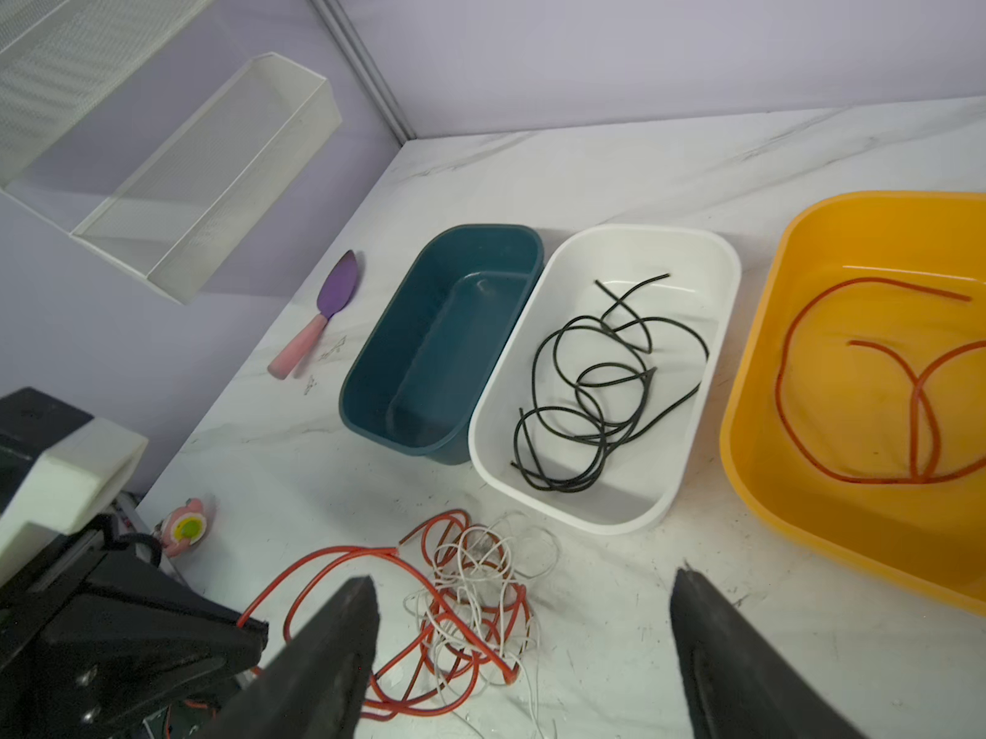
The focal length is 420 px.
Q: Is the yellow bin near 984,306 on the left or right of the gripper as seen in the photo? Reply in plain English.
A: To center on the yellow bin near 984,306, the arm must translate right.
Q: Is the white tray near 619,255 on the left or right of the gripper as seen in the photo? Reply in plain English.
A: To center on the white tray near 619,255, the arm must translate right.
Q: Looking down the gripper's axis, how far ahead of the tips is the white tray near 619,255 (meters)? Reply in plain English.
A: The approach depth from the fingertips to the white tray near 619,255 is about 0.335 m.
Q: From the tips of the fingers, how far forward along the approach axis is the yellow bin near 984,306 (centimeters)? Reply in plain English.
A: Looking down the gripper's axis, the fingertips are behind the yellow bin near 984,306 by 20.9 cm.
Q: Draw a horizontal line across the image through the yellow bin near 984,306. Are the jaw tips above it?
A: No.
